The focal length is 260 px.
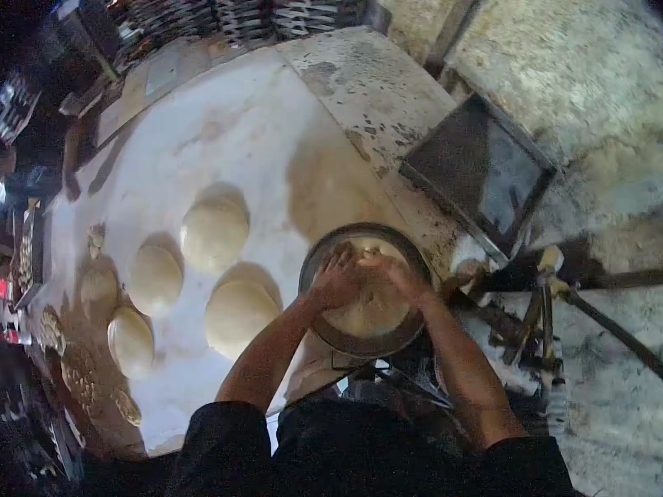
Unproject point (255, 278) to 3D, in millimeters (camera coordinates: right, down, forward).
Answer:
(-170, 66, 551)

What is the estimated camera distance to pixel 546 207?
2.239 feet

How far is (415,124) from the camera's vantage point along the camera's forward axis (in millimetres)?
727

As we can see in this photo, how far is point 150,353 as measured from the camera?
0.54m

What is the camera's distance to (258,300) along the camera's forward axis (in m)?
0.54

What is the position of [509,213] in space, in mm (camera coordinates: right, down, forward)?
(551, -120, 648)

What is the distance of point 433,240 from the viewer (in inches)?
25.84

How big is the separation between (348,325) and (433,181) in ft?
1.52

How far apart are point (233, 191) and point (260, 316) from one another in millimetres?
347

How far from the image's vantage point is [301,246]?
2.023 ft

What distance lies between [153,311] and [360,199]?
639 millimetres

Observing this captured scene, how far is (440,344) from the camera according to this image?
1.320 feet

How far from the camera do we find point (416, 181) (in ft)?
2.25

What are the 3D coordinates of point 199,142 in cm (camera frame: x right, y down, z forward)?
(-43.0, -34.4, 69.2)

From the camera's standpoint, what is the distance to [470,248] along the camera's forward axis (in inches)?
25.78
